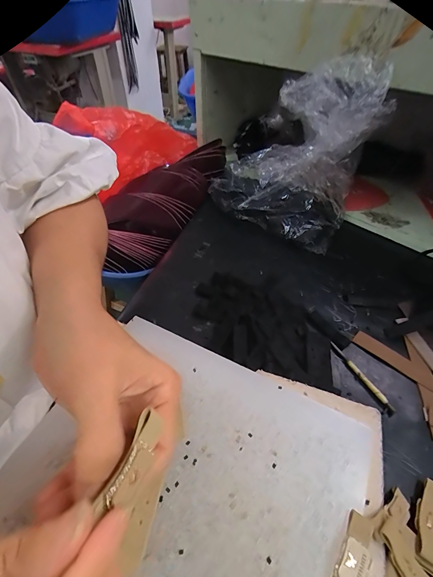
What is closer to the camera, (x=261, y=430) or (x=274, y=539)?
(x=274, y=539)

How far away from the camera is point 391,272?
17.95 inches

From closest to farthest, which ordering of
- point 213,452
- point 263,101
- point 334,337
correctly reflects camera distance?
point 213,452
point 334,337
point 263,101

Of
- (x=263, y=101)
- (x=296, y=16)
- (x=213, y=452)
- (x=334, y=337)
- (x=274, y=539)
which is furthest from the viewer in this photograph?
(x=263, y=101)

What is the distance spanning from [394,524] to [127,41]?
8.835 feet

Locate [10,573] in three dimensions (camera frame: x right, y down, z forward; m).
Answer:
(-0.069, 0.095, 0.096)

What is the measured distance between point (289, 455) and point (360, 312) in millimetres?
234

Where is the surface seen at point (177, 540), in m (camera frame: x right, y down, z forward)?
(-0.027, 0.172, 0.197)

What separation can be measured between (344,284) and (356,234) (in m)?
0.148

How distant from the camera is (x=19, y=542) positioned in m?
0.103

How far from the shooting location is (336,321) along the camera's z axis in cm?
38.3

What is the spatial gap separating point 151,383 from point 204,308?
23.0cm

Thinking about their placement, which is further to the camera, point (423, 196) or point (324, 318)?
point (423, 196)

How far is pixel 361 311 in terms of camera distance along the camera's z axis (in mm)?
395

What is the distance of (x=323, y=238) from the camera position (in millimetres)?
476

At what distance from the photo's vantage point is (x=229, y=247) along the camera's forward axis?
0.485m

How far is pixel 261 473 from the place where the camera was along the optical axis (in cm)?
22.4

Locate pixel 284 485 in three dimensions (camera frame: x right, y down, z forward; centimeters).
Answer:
(5.2, 14.9, 21.9)

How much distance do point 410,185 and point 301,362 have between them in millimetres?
548

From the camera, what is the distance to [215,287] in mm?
402

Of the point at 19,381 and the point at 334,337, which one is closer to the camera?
the point at 19,381

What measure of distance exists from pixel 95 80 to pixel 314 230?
88.29 inches

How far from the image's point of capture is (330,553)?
19.6cm
